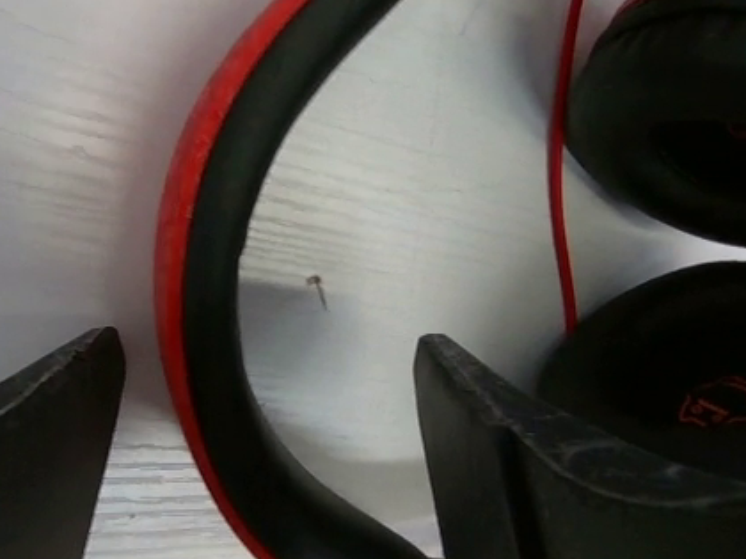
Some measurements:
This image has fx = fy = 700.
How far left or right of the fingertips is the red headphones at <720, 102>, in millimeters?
right by 94 millimeters

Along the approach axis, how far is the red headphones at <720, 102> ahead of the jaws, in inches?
around 1.4 inches

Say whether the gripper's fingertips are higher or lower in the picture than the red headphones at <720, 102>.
lower

